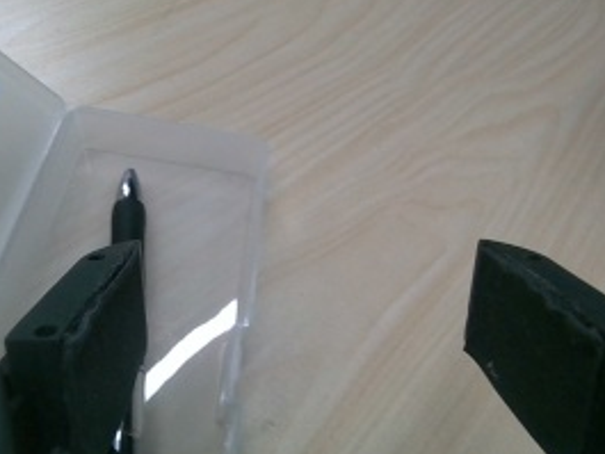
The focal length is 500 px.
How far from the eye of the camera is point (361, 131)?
0.226 metres

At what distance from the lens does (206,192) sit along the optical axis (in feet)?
0.608

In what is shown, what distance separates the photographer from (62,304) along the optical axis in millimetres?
72

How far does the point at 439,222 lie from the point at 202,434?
0.124 m

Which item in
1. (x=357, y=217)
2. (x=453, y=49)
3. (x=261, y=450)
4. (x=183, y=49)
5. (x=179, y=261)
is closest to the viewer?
(x=261, y=450)

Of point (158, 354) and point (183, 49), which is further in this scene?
point (183, 49)

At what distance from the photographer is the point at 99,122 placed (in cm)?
17.4

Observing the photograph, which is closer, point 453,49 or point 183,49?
point 183,49

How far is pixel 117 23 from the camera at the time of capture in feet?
0.752

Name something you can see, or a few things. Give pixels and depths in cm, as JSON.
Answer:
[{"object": "light wood counter", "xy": [412, 94], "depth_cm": 24.9}]

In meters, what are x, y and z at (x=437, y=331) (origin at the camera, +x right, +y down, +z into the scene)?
(0.046, 0.037, 0.176)

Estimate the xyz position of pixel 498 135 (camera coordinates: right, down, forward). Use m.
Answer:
(0.093, -0.043, 0.246)

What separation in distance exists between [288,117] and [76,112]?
0.292 ft

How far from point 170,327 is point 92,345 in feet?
0.278

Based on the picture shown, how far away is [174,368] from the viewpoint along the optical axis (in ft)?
0.478

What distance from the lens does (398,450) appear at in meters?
0.149

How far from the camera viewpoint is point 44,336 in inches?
2.59

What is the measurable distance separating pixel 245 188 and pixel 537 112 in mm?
165
